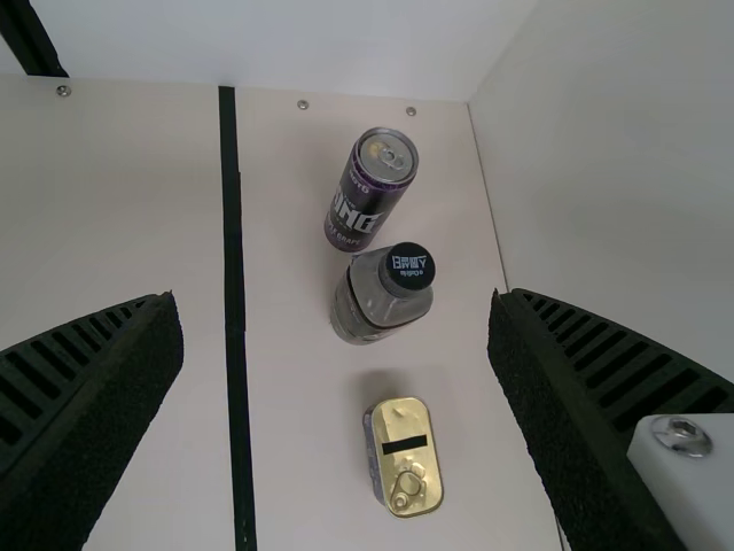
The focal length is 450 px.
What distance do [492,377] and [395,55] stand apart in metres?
0.380

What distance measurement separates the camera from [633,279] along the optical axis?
377 millimetres

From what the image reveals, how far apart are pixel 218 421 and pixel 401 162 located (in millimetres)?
285

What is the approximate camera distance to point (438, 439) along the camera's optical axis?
1.512 feet

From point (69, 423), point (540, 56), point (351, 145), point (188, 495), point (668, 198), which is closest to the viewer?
point (69, 423)

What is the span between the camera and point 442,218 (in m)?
0.544

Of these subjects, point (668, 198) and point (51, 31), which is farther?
point (51, 31)

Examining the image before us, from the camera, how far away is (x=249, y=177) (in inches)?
19.61

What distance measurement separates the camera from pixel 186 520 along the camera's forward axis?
1.258ft

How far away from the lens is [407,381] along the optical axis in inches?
18.56

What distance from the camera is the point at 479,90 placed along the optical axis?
581 mm

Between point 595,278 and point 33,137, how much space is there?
22.48 inches

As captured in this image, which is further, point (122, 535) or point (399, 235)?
point (399, 235)

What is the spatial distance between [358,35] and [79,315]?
0.397 m

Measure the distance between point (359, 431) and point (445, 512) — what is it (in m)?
0.116

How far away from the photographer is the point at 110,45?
45.4cm

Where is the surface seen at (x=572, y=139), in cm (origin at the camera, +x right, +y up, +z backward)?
(19.8, 13.1, -43.3)

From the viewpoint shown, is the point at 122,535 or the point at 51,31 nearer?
the point at 122,535

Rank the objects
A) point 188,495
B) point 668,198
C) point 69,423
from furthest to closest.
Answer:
1. point 188,495
2. point 668,198
3. point 69,423

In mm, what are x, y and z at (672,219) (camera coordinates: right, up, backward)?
(233, 42, -340)

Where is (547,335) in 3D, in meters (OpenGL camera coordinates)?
(0.035, -0.012, -0.087)

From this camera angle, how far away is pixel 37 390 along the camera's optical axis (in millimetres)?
73

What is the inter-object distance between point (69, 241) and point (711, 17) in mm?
557
